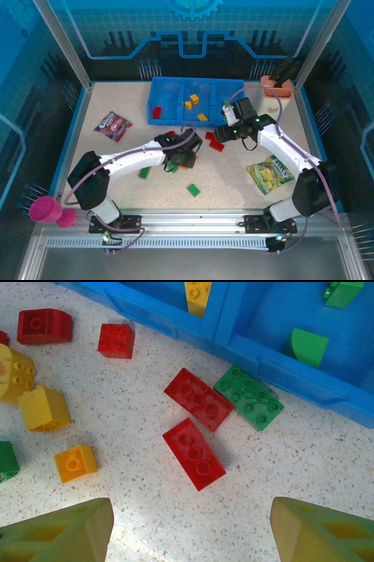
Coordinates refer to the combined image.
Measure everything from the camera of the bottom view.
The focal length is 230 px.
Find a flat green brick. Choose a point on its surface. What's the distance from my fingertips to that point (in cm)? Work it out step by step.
Where the fingertips would meet: at (191, 508), depth ≈ 9.3 cm
Flat green brick: at (248, 397), depth ≈ 21.6 cm
Forward = object depth − fingertip depth = 21.6 − 9.3 = 12.3 cm
Right of the fingertips ≈ 5.6 cm
Down from the fingertips ≈ -6.0 cm
Total distance = √(forward² + right² + down²) = √(12.3² + 5.6² + (-6.0)²) = 14.8 cm
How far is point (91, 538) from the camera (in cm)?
7.5
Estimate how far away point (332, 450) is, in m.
0.220
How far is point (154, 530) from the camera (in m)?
0.236
